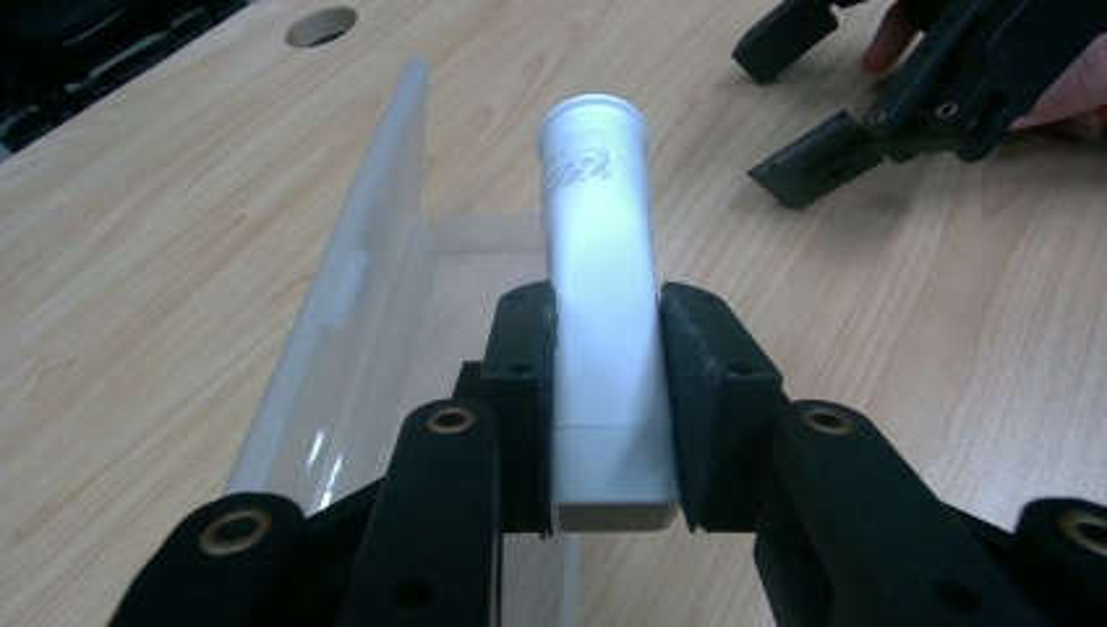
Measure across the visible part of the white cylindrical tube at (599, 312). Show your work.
Real size ≈ 1.7 cm
Edges: (559, 314), (655, 310)
Size in the image = √((655 - 559)² + (314 - 310)²) = 96 px
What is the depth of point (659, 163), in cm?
24.7
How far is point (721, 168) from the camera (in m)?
0.24
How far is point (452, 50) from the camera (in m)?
0.33
